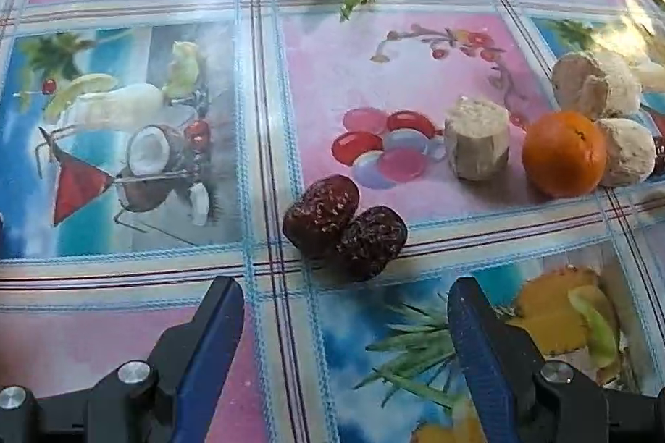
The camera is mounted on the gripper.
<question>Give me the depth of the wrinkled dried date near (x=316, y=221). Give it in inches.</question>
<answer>I'd estimate 5in.</answer>
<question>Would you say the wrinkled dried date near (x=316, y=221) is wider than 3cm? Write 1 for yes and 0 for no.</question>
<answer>0</answer>
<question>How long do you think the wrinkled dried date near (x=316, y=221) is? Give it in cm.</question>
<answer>It's about 3cm long.</answer>
